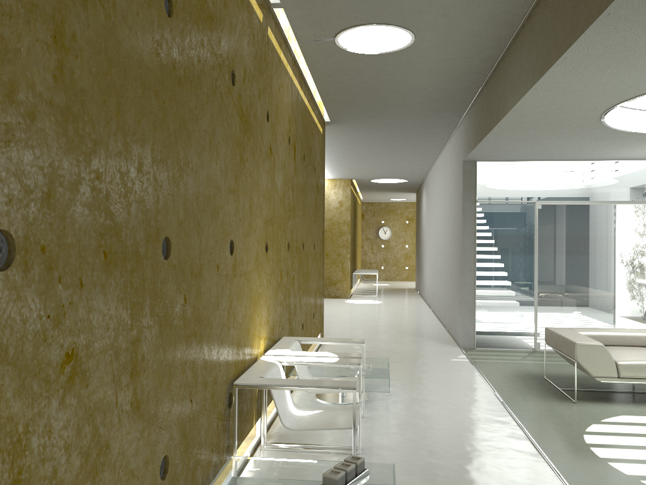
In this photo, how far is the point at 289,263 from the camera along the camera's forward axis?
533cm

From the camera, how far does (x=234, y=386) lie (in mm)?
3241

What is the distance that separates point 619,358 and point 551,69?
2973 mm

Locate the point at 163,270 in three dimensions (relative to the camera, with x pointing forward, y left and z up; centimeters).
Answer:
(227, 65, -11)

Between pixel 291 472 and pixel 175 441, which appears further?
pixel 291 472

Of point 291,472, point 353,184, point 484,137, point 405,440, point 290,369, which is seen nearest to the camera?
point 291,472

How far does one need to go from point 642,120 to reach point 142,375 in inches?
232

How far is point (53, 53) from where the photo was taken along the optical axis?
150 centimetres

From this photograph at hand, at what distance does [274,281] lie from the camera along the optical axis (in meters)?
4.59

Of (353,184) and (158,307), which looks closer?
(158,307)

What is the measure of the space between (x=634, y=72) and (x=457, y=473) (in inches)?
119

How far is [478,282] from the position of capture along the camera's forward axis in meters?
8.05

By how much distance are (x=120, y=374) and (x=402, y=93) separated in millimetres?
5561

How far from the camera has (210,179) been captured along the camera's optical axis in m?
2.88

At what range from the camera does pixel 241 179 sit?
3.52 m

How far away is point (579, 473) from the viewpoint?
3.63 m

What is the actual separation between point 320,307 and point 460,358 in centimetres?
207

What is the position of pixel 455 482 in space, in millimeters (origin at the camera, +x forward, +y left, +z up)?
(3476, -821, -1492)

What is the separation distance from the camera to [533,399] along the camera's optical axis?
17.7 feet

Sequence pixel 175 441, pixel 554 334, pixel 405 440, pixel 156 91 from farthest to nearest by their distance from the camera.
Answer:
pixel 554 334
pixel 405 440
pixel 175 441
pixel 156 91

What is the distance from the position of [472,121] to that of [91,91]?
246 inches

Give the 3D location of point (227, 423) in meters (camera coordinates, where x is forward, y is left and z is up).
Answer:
(3.23, 0.55, -1.04)

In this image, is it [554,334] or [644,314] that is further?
[644,314]
